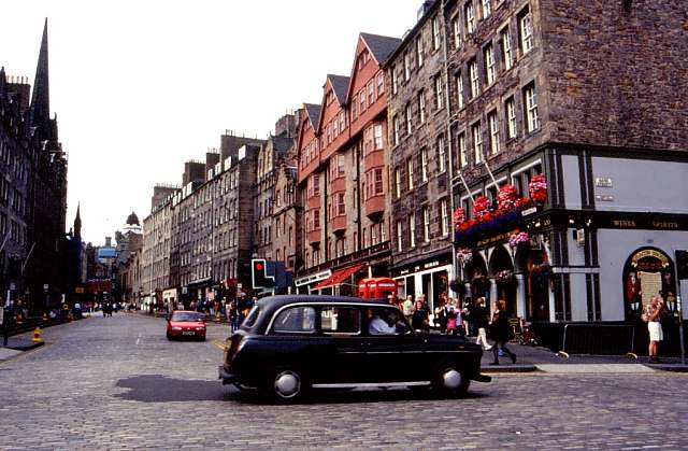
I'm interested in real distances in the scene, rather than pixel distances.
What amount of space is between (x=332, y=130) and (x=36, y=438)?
4375 cm

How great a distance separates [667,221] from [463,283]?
28.3 feet

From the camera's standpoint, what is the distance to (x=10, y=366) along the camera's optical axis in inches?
664

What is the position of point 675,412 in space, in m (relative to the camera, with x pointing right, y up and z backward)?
(4.80, -2.71, -9.29)

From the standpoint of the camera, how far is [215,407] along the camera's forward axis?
987 cm

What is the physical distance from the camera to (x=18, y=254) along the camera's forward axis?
186ft

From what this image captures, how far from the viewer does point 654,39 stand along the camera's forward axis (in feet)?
82.7

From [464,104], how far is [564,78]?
278 inches

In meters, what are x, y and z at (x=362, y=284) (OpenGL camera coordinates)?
(0.97, -3.06, -33.22)

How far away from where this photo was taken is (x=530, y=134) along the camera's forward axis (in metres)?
24.2

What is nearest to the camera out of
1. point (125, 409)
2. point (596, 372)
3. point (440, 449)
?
point (440, 449)

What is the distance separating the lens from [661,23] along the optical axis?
25.5 metres

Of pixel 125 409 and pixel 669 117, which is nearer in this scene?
pixel 125 409

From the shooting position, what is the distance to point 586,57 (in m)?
24.0

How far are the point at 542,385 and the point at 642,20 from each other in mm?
18543

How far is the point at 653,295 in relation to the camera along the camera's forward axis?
23.1 m

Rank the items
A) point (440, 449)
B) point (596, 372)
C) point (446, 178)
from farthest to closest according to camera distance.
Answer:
point (446, 178) > point (596, 372) > point (440, 449)

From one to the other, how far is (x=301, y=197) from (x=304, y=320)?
47.4 m

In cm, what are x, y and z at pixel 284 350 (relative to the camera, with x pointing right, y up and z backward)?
(-96, -201, -1035)

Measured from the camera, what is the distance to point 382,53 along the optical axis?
42875 millimetres

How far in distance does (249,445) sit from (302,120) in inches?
2053

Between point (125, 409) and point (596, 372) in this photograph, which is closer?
point (125, 409)

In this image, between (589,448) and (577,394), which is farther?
(577,394)
